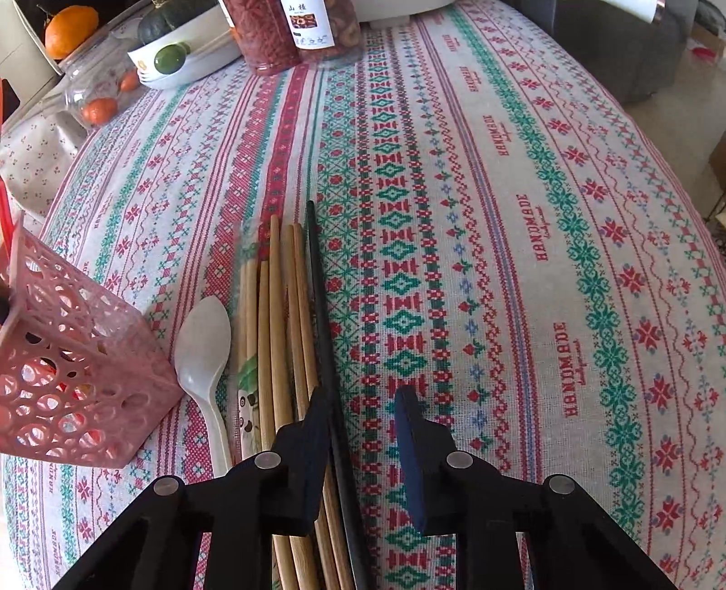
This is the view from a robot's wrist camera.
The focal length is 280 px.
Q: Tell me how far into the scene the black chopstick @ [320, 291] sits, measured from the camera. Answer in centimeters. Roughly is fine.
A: approx. 15 cm
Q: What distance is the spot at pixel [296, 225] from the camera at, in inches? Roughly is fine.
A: approx. 7 in
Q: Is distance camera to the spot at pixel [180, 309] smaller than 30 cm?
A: yes
